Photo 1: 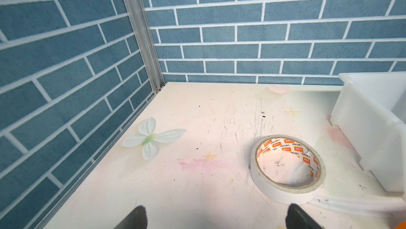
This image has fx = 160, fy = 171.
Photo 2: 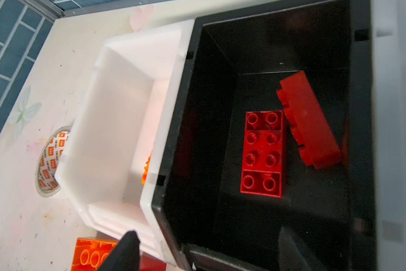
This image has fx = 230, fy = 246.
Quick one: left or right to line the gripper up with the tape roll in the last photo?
left
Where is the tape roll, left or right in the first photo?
right
